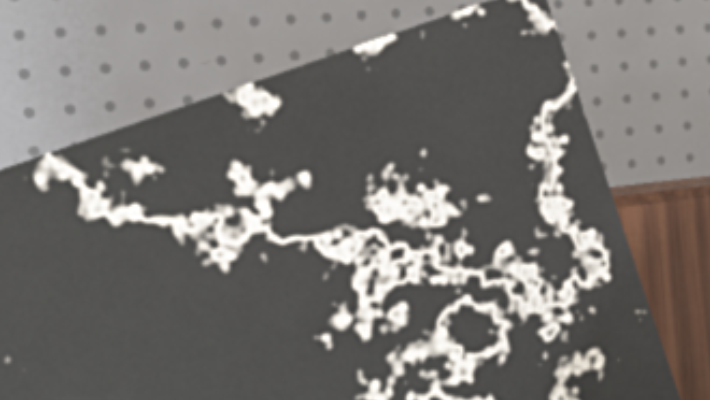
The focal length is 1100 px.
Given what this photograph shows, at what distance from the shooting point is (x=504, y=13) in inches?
7.43

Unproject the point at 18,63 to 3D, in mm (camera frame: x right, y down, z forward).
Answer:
(-251, -103, 871)

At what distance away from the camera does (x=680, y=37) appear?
3.214 ft

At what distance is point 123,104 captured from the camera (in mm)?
887

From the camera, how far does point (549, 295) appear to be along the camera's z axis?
0.630ft

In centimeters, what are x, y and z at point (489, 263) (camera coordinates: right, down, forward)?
(2.3, 1.1, 19.0)

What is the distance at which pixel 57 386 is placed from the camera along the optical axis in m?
0.18

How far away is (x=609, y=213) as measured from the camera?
0.636 ft

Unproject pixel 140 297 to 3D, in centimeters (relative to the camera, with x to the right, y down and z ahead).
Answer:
(-3.3, 1.5, 17.9)

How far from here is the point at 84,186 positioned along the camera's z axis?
0.18 m

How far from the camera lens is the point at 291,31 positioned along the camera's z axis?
911 mm

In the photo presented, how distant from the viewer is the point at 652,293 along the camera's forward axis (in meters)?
0.20
